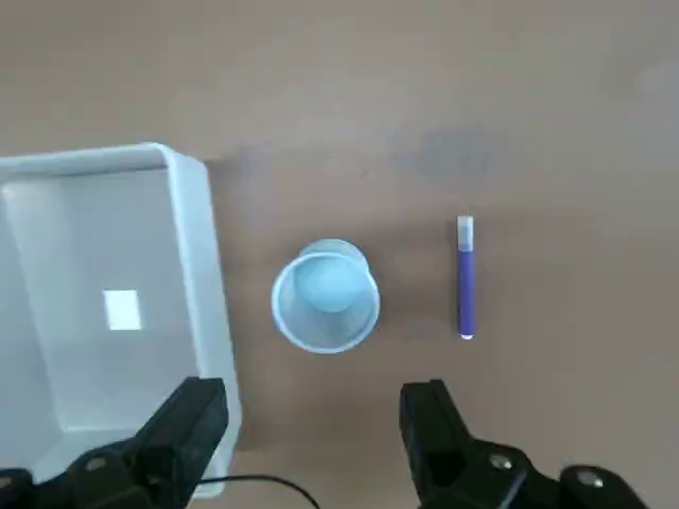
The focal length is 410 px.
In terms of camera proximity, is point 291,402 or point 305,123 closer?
point 305,123

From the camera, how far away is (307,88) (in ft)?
1.325

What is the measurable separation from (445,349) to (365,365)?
9.0 cm

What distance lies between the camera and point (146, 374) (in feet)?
1.529

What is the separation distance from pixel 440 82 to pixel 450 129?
4.7 centimetres

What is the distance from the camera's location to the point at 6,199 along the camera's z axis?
1.409 feet

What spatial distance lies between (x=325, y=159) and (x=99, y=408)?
38.9 centimetres

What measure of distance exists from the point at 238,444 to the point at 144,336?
16.7cm

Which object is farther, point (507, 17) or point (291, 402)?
point (291, 402)

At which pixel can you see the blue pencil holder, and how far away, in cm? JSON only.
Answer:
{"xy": [326, 294], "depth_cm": 44.0}

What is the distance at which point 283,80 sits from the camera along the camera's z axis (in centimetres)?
40.3

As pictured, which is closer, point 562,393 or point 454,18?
point 454,18

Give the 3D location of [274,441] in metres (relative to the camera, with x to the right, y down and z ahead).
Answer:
(-0.080, 0.215, 0.480)

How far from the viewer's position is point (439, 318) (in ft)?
1.466

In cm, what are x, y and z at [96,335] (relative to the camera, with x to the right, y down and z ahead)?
(-27.7, 8.6, 45.8)

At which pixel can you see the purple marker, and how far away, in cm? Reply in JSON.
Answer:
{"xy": [466, 279], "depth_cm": 43.0}

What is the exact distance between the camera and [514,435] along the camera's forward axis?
0.473m

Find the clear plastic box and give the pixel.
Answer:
(201, 243)

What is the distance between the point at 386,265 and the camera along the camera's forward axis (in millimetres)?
437

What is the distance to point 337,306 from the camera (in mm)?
442
